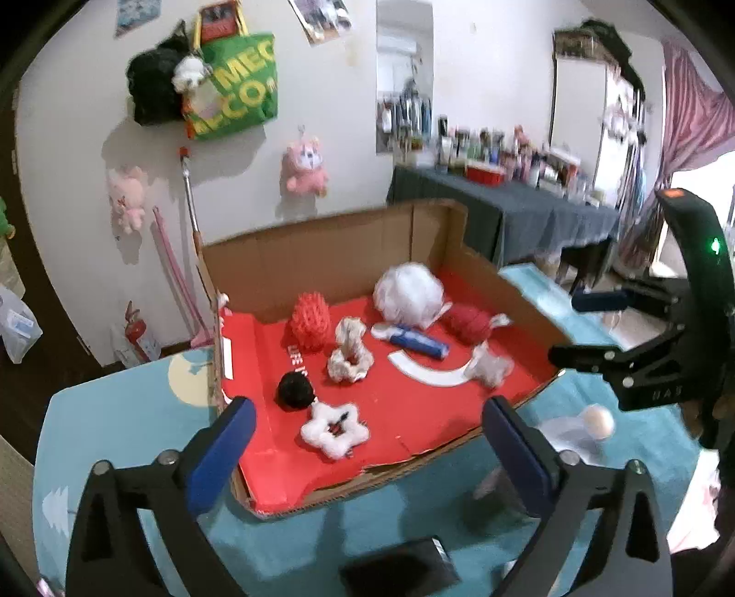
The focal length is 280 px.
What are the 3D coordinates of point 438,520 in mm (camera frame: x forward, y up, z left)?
(192, -174, -60)

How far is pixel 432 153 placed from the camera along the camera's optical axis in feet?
3.661

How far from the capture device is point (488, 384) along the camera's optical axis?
29.5 centimetres

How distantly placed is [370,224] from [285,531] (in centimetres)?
35.8

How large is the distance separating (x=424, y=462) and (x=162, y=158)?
123.6 cm

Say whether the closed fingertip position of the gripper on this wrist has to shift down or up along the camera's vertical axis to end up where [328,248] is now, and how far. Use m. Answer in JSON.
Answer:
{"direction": "up", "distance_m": 0.125}

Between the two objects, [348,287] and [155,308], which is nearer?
[348,287]

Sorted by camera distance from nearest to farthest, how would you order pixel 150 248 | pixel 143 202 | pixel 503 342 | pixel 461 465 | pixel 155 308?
pixel 461 465 → pixel 503 342 → pixel 143 202 → pixel 150 248 → pixel 155 308

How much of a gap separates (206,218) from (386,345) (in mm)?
1046

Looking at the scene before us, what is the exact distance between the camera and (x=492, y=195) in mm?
829

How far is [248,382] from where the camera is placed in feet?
0.896

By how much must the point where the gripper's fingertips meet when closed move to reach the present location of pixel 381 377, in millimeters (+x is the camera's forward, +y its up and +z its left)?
(180, -31, -14)

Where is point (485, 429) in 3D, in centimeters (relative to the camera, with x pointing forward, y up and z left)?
(10.3, -4.5, -4.8)

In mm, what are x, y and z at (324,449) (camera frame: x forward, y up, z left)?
(229, -116, 39)

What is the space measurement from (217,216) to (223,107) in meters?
0.488

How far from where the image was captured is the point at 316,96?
854mm

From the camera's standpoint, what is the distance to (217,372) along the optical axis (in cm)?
23.2

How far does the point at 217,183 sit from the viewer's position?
0.919 m

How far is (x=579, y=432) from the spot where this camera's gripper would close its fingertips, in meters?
0.131

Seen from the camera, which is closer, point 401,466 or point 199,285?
point 401,466

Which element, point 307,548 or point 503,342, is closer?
point 307,548

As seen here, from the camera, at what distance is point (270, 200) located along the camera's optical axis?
1066 millimetres

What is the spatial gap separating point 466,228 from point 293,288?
2.340ft

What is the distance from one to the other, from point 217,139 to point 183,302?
764mm

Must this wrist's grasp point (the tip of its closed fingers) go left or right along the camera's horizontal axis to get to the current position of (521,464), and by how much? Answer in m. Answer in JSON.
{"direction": "right", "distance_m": 0.049}

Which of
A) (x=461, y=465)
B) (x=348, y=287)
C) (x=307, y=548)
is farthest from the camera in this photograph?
(x=348, y=287)

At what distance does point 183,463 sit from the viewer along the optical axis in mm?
61
